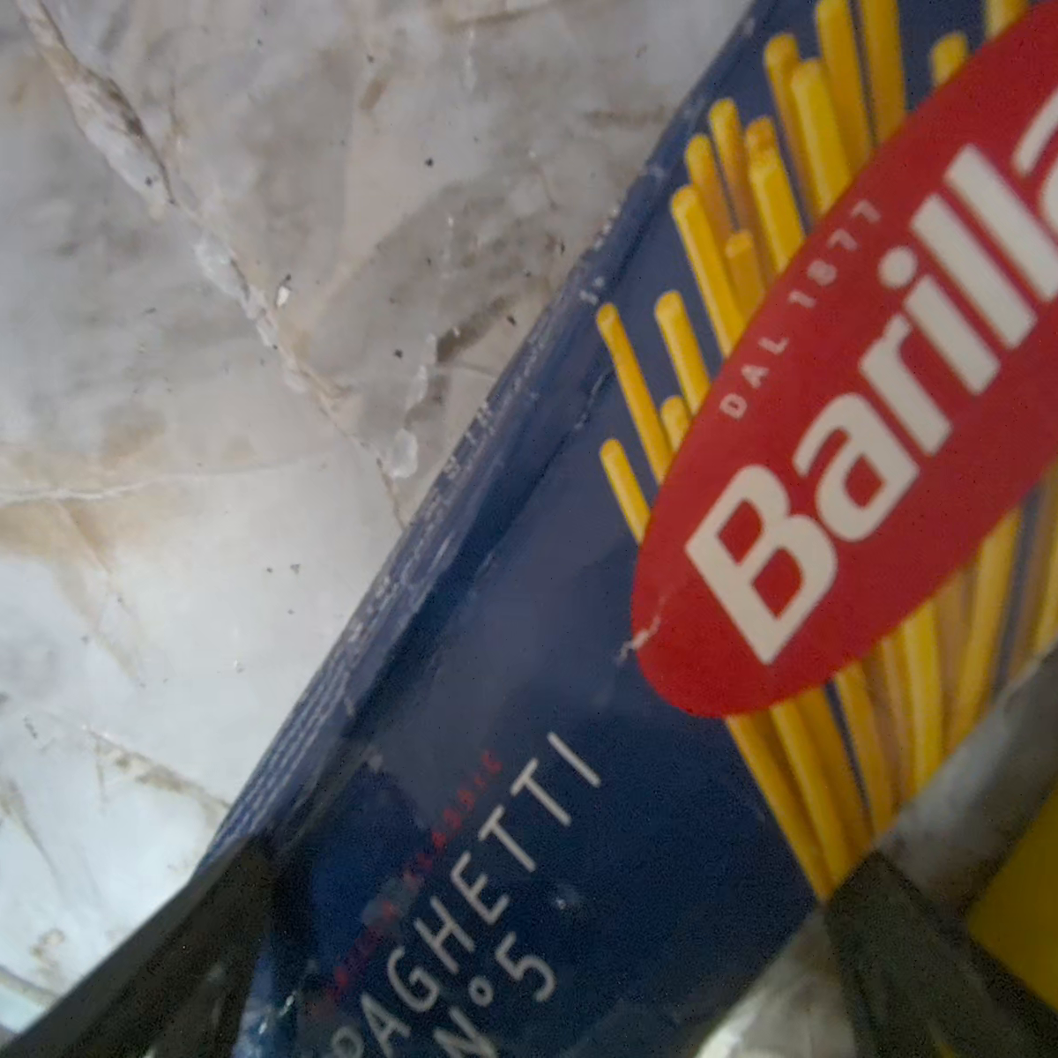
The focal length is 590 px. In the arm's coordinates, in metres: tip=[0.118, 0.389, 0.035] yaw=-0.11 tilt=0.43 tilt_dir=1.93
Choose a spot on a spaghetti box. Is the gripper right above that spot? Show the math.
Spaghetti box: pixel (897, 402)
Going straight down, the gripper lands at: (538, 863)
Gap right in the image ≈ 0.043 m
Gap up in the image ≈ 0.065 m
Image right, in the arm's axes = (cos(yaw), sin(yaw)) = (cos(-0.11), sin(-0.11)) = (0.994, -0.110)
Image up, in the arm's axes = (-sin(yaw), cos(yaw)) = (0.110, 0.994)
Move = gap right * image right + gap up * image up = 0.043 * (0.994, -0.110) + 0.065 * (0.110, 0.994) = (0.050, 0.060) m
Target = tip + move = (0.118, 0.389) + (0.050, 0.060) = (0.168, 0.449) m
Length of the move = sqrt(0.050^2 + 0.060^2) = 0.078 m
Lined up (within 0.02 m)? 0.078 >= 0.02, so no
